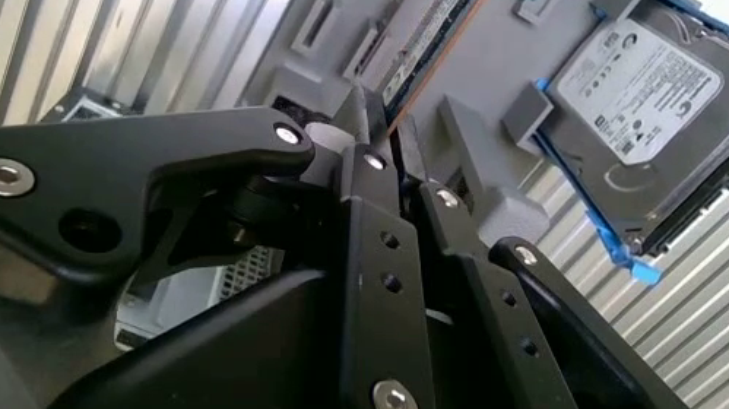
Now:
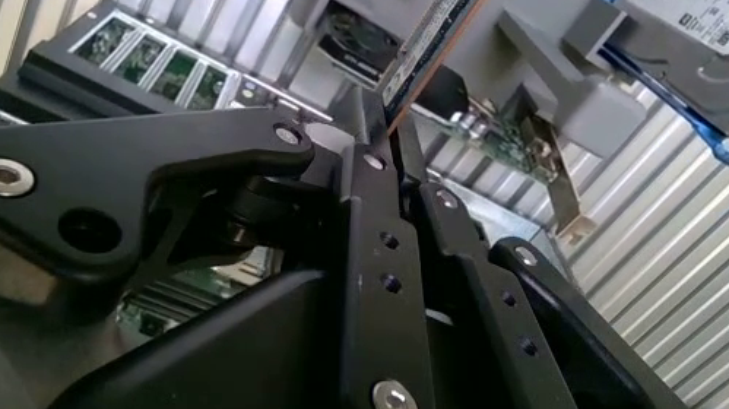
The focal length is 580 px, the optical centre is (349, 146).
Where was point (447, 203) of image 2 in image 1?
on the gripper
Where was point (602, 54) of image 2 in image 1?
[534, 140]
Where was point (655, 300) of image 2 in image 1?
hidden
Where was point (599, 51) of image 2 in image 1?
[532, 137]
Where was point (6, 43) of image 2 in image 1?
out of view
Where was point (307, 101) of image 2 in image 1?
hidden
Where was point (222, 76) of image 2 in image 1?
hidden
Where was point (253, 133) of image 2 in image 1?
on the gripper
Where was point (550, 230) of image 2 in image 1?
hidden
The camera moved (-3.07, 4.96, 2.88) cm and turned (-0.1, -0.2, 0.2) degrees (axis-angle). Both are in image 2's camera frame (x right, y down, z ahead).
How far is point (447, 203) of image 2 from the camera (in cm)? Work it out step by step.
Match in image 1: it moves with the camera, so can't triangulate
Depth ≈ 12.2 cm
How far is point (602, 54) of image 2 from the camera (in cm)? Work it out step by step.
Match in image 1: (534, 140)
Lens distortion: small
With the camera's turn undone = (534, 140) rotated by (0.1, 0.2, -0.2) degrees = (536, 138)
Disparity in y = 138 − 54 = 84 px
Pixels from centre = 138 − 146 = -8 px
Depth = (focal length × move down − pixels from centre × move ahead) ÷ disparity = (580 × 4.96 − (-8) × 2.88) ÷ 84 = (2876.8 − (-23.04)) ÷ 84 = 2899.84 ÷ 84 = 34.5 cm
